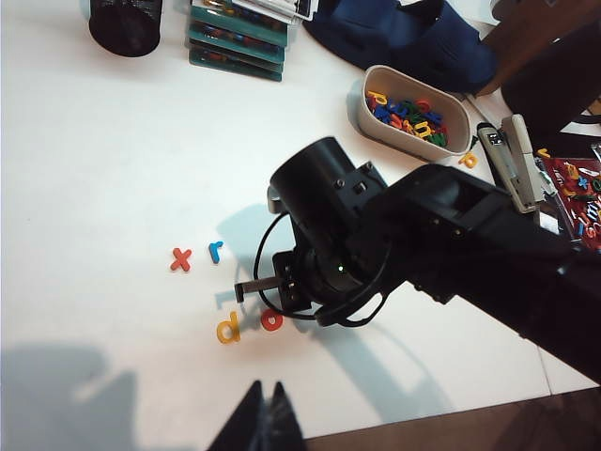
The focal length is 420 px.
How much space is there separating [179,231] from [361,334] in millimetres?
244

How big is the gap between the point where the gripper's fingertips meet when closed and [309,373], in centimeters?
39.7

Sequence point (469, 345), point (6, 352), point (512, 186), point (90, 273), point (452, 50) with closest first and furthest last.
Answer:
1. point (6, 352)
2. point (90, 273)
3. point (469, 345)
4. point (452, 50)
5. point (512, 186)

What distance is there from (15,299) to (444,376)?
477 millimetres

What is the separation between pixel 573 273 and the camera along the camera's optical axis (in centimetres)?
21.4

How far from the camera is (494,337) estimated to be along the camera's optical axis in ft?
1.921

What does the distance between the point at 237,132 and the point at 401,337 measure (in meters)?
0.336

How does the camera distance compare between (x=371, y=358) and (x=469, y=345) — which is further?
(x=469, y=345)

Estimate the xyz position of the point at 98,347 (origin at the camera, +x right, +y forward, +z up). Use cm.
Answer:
(-20.0, 40.7, -11.4)

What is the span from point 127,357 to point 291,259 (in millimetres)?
184

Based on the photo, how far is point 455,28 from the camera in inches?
25.36

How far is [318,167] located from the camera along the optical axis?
294 mm

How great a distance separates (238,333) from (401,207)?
27.5 centimetres

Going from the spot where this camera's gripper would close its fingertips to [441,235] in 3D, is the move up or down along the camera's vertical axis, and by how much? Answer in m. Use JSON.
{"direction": "up", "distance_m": 0.033}

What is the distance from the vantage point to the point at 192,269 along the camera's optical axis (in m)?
0.468

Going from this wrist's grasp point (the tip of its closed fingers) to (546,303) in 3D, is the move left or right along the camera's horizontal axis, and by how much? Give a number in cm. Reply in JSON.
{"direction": "right", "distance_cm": 12.9}

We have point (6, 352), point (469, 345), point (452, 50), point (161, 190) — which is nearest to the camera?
point (6, 352)

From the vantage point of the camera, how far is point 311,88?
636mm

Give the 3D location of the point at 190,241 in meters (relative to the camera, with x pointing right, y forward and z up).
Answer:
(-0.133, 0.479, -0.017)

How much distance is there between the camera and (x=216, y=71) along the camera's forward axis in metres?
0.583

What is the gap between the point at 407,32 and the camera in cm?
66.1

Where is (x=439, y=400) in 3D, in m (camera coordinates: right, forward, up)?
(0.159, 0.519, -0.211)

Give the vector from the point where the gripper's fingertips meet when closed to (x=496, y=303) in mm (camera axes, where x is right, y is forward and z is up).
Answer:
(110, 135, -3)

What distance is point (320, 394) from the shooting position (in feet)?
1.533

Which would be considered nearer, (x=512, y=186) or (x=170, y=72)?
(x=170, y=72)

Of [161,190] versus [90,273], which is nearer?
[90,273]

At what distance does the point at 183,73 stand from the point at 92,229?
24.2 cm
